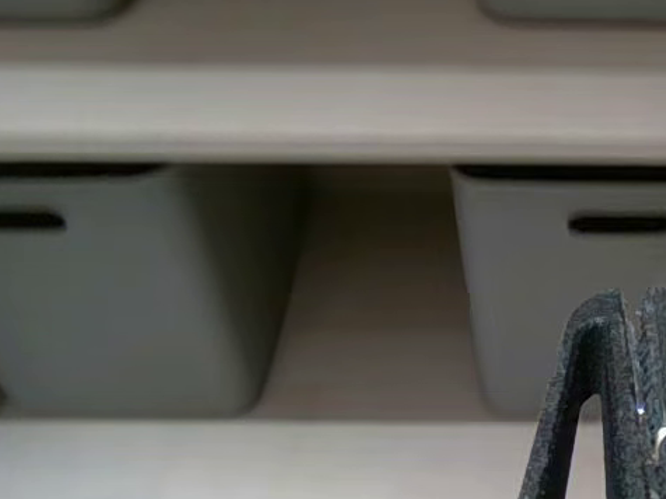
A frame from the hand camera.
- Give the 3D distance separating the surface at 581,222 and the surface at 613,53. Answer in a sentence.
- The 3D distance between the surface at 581,222 and the surface at 613,53 comes to 14.5 cm.
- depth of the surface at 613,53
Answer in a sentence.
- The scene depth at the surface at 613,53 is 53.6 cm.
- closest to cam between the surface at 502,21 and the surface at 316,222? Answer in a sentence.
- Between the surface at 502,21 and the surface at 316,222, the lens is nearest to the surface at 502,21.
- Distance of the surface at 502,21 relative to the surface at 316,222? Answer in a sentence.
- The Euclidean distance from the surface at 316,222 to the surface at 502,21 measures 52.1 cm.
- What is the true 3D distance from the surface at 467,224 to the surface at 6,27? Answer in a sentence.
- The surface at 6,27 lies at a distance from the surface at 467,224 of about 31.1 cm.
